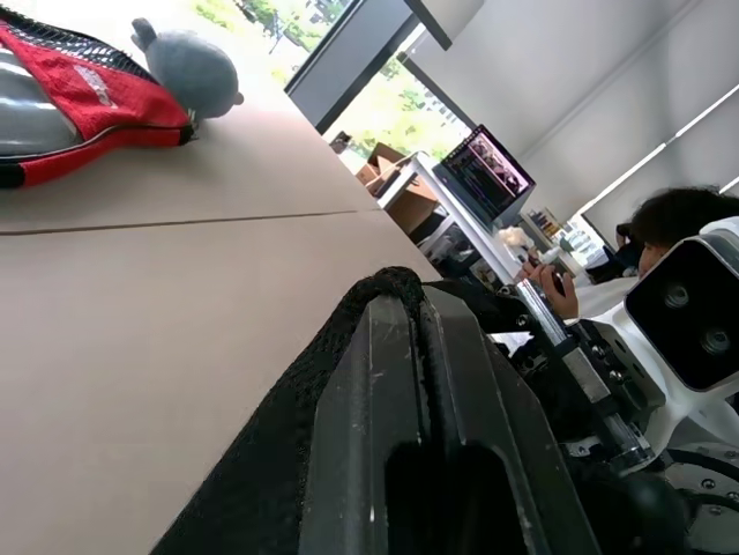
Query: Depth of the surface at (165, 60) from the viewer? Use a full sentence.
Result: The surface at (165, 60) has a depth from the camera of 39 cm.
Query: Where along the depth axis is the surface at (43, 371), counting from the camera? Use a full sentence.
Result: Along the camera's viewing axis, the surface at (43, 371) is 19 cm out.
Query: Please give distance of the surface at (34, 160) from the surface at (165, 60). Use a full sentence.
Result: From the surface at (34, 160) to the surface at (165, 60) it is 20 cm.
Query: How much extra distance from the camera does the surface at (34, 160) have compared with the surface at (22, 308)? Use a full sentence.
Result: The surface at (34, 160) is farther from the camera than the surface at (22, 308) by 4 cm.
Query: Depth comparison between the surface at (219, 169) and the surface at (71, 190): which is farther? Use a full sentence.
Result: Ranking the surface at (219, 169) and the surface at (71, 190) by depth, the farther comes out as the surface at (219, 169).
